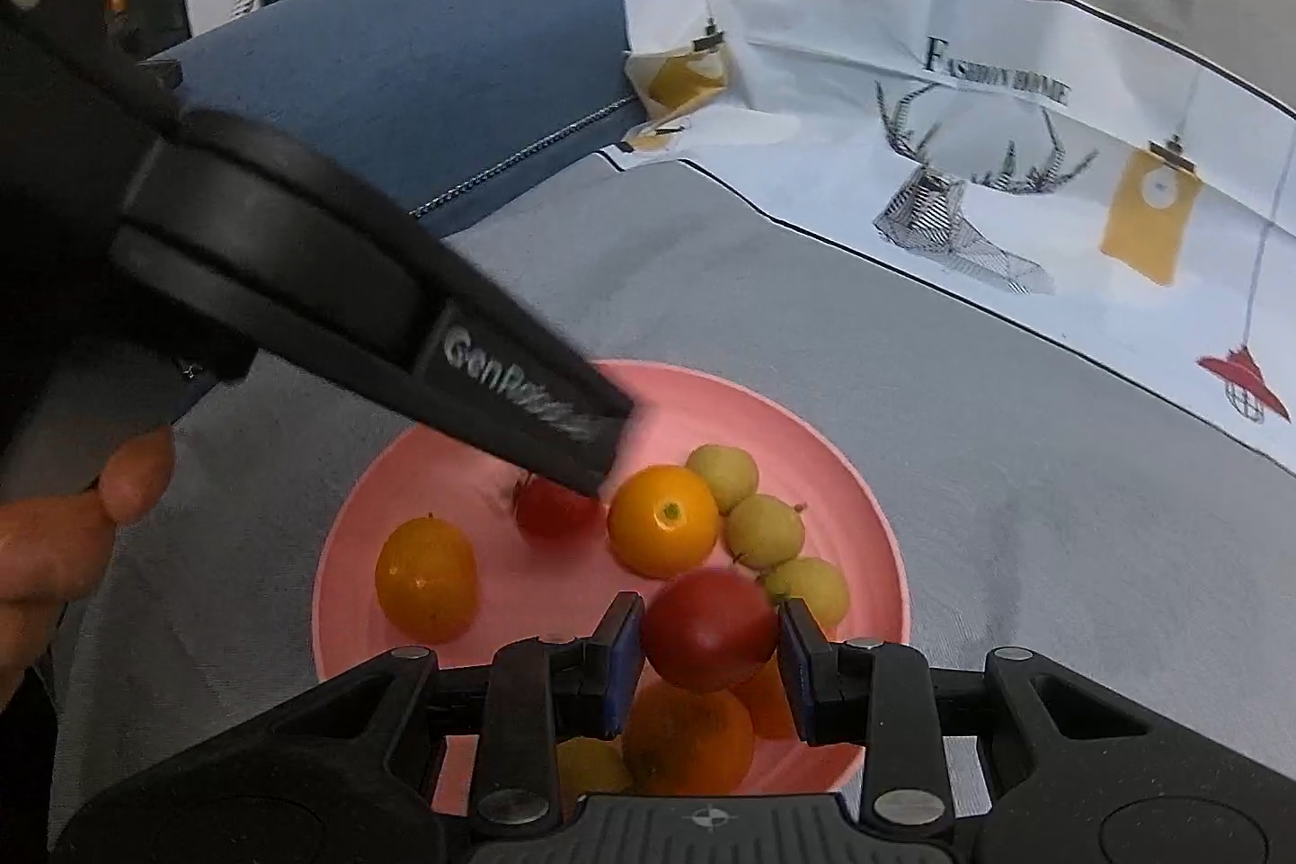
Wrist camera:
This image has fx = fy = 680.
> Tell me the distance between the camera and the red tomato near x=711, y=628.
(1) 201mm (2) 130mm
2
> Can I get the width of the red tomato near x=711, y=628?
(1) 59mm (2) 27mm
2
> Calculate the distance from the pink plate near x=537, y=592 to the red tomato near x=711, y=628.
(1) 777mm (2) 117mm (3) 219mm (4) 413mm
2
